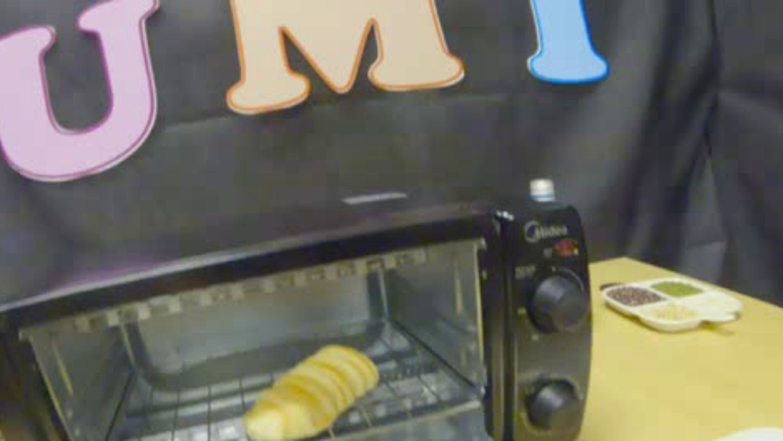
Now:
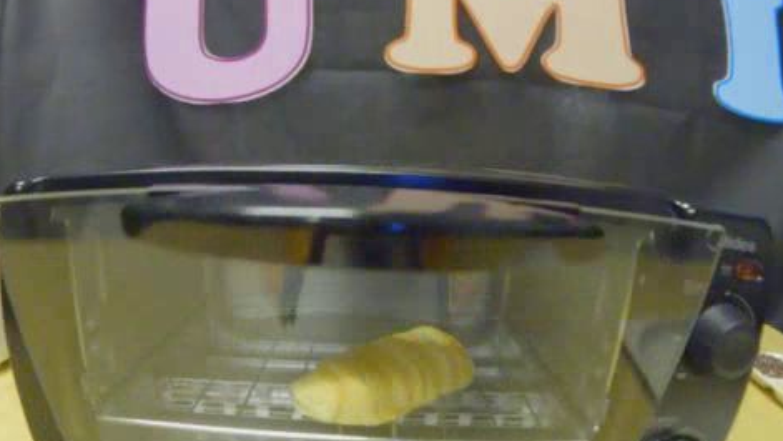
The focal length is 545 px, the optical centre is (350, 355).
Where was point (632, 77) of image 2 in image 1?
[452, 72]
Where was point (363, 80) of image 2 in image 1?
[210, 128]
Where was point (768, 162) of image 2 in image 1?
[589, 117]
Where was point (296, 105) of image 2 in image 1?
[154, 164]
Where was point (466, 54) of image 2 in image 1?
[300, 84]
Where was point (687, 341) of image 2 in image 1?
[530, 312]
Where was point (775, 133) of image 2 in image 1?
[591, 91]
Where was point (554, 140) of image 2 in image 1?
[393, 145]
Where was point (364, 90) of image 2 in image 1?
[214, 137]
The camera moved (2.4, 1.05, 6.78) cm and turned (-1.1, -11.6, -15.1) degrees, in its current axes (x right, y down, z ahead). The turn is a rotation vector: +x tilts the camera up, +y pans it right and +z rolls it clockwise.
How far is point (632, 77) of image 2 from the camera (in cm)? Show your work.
In image 1: (452, 72)
Lens distortion: too large to triangulate
Estimated depth ~ 57.6 cm
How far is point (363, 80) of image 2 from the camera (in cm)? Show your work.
In image 1: (210, 128)
Lens distortion: too large to triangulate
Estimated depth ~ 63.5 cm
